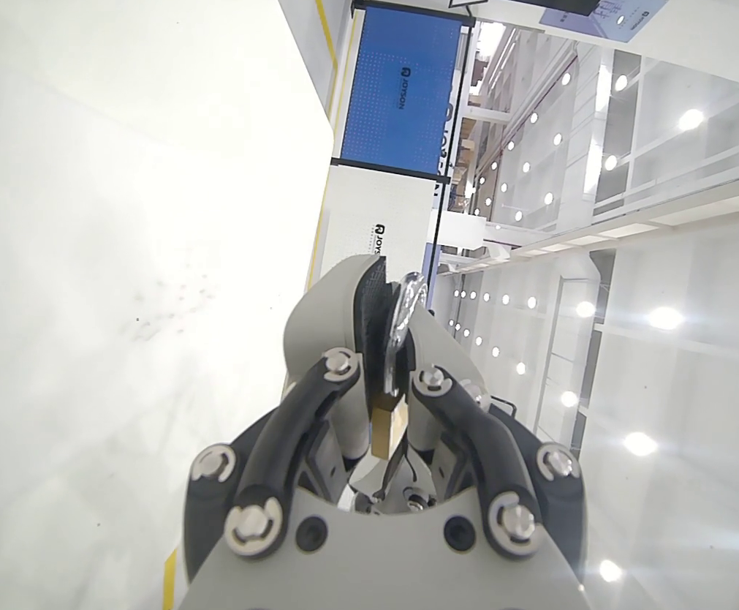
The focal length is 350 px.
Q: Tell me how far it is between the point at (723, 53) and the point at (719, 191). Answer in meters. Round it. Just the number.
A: 3.2
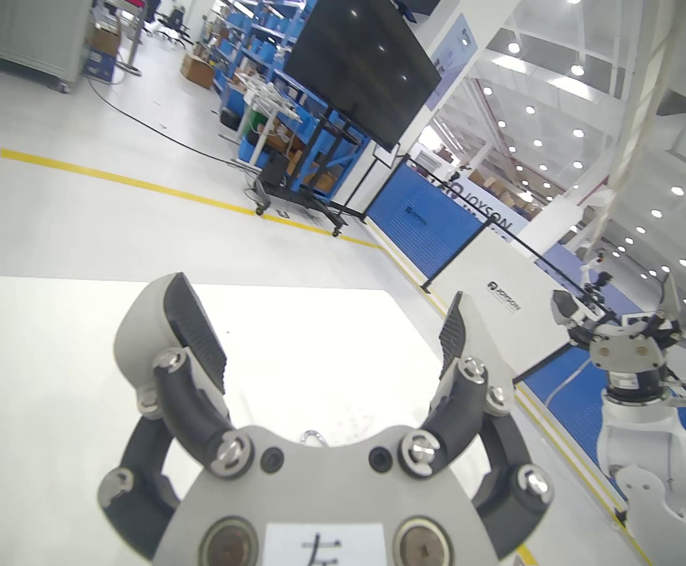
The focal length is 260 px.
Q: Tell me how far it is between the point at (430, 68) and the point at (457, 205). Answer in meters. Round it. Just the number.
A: 1.4
